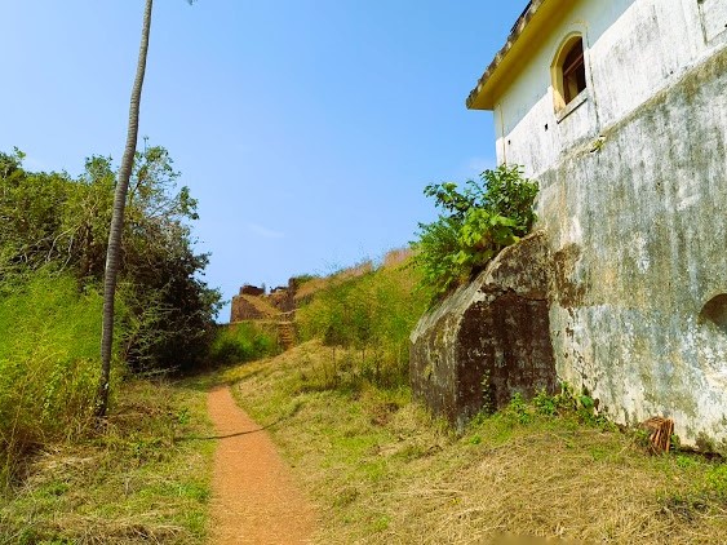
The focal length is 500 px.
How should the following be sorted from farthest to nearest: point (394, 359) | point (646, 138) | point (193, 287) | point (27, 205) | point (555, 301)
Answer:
point (193, 287) > point (27, 205) > point (394, 359) > point (555, 301) > point (646, 138)

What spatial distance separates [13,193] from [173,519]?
41.3ft

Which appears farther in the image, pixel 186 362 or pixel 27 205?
pixel 186 362

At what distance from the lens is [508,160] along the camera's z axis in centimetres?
814

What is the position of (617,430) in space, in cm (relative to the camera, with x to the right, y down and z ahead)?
(265, 165, 520)

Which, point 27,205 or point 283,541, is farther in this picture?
point 27,205

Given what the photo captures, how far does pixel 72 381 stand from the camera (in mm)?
6874

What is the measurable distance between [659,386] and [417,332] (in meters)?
3.94

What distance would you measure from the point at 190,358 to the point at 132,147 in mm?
11808

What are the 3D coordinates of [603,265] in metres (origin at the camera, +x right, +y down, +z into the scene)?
(2.63, -0.08, 5.48)

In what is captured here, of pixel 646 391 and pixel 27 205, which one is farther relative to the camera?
pixel 27 205

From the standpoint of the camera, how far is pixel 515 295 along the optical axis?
6.43 meters

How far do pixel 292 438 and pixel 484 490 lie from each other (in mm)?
4607

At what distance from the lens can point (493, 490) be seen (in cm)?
407

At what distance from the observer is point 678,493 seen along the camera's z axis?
340 cm

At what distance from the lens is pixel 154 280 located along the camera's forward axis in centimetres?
1609

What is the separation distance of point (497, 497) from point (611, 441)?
1710 millimetres

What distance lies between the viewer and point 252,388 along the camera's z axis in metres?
14.0

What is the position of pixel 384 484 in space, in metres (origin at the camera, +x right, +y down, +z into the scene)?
(0.21, 2.14, 5.07)

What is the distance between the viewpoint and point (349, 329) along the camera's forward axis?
1331 cm

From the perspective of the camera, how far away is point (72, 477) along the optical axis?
5490mm

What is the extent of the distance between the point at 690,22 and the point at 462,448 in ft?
15.3

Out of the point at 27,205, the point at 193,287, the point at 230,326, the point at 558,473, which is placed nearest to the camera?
the point at 558,473
